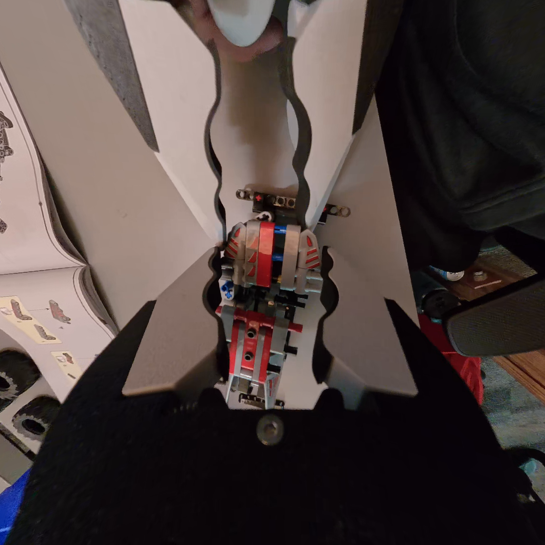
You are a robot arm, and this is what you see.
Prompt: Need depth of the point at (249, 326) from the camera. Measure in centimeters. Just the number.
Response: 13.2

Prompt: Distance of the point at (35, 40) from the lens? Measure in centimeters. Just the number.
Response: 16.3

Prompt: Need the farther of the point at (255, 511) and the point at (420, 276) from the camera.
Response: point at (420, 276)

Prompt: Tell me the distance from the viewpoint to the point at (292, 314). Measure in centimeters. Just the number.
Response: 15.8

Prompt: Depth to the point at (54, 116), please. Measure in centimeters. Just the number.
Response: 18.0

